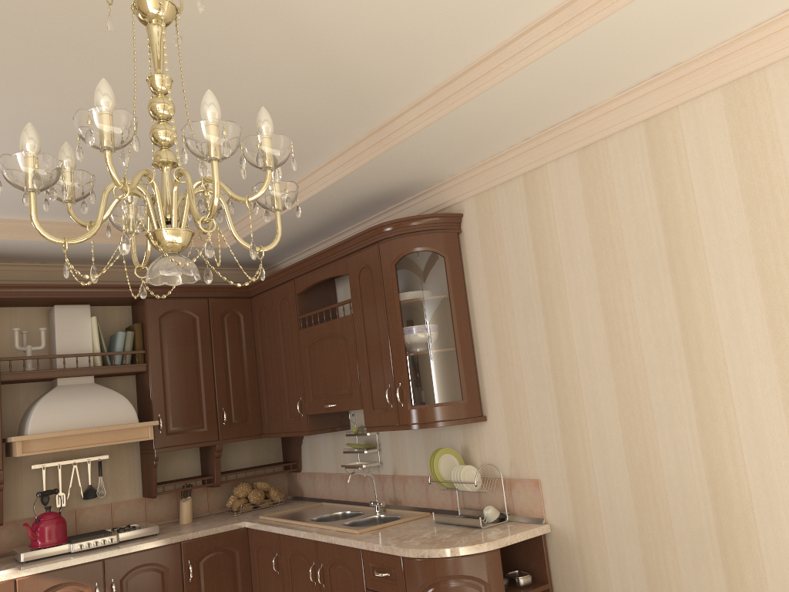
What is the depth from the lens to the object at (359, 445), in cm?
399.5
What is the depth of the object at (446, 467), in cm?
330.9
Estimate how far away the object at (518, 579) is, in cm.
298.1
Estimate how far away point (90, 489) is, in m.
4.092
